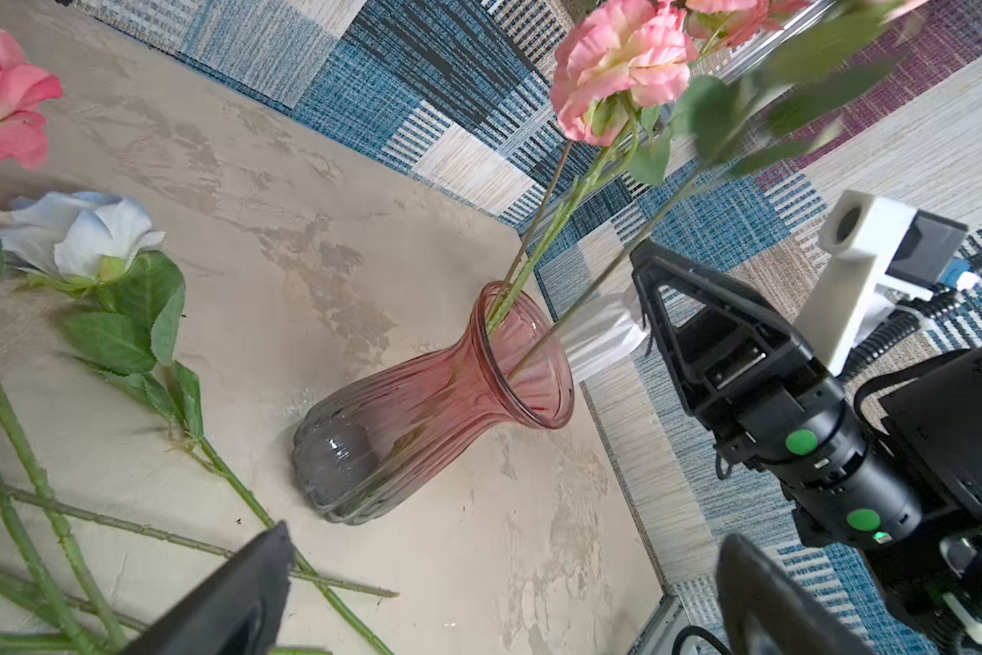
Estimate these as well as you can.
(1) Tell me the gap between the fingertips and the thin stem at (0, 405).
Solution: Roughly 30.2 cm.
(2) Looking at this frame, how far are the fingertips from the vase at (379, 438)?
Solution: Roughly 24.6 cm.
